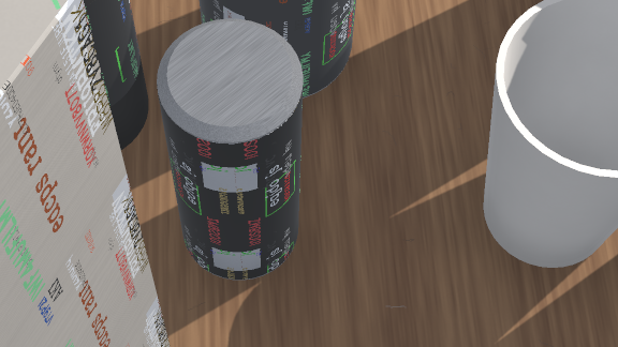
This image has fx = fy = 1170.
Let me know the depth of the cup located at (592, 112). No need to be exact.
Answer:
About 53 cm.
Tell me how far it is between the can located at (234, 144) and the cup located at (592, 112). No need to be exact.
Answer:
About 19 cm.
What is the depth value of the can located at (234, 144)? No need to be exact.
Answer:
About 42 cm.
